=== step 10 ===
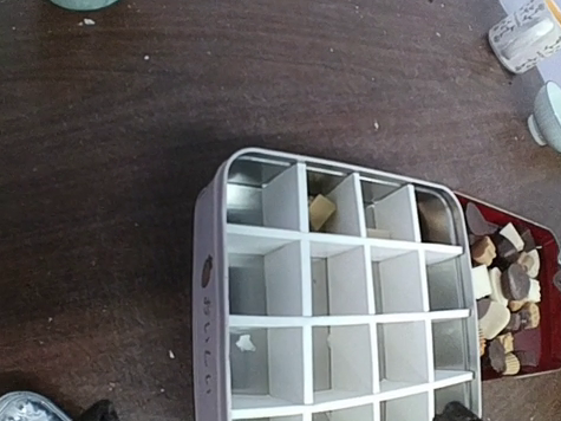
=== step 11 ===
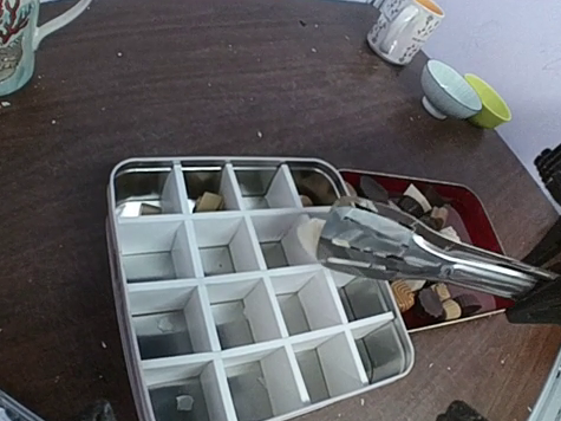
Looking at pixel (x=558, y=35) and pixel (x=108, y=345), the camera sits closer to pixel (x=108, y=345).
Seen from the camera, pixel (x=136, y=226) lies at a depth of 238 millimetres.
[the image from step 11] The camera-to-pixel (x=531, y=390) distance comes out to 357 millimetres.
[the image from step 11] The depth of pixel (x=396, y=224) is 227 millimetres.
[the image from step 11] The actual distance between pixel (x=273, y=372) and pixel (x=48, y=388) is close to 146 millimetres.
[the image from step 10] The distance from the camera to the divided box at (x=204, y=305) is 202 millimetres.
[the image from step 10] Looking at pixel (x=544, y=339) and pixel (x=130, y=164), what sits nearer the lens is pixel (x=130, y=164).
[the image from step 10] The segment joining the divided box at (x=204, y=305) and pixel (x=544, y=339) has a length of 401 millimetres.
